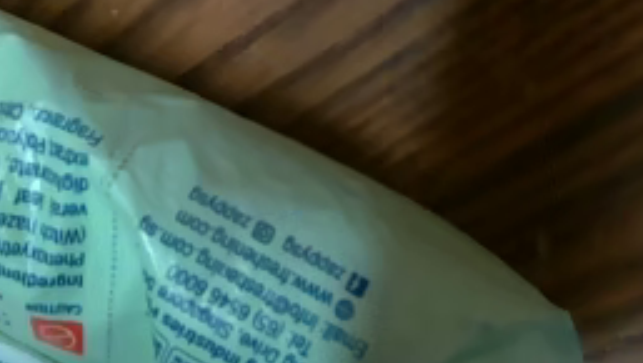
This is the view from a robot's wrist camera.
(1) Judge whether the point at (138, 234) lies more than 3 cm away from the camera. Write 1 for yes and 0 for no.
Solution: 1
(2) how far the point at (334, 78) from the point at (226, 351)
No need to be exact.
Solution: 3 cm
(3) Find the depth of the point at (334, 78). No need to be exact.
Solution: 9 cm
